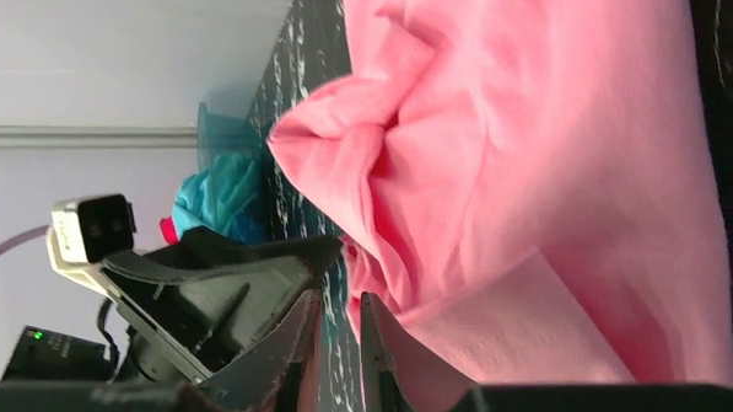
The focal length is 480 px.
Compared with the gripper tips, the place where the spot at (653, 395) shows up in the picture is lower.
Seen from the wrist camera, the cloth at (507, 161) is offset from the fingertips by 5.8 centimeters to the right.
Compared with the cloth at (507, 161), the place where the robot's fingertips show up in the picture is lower.
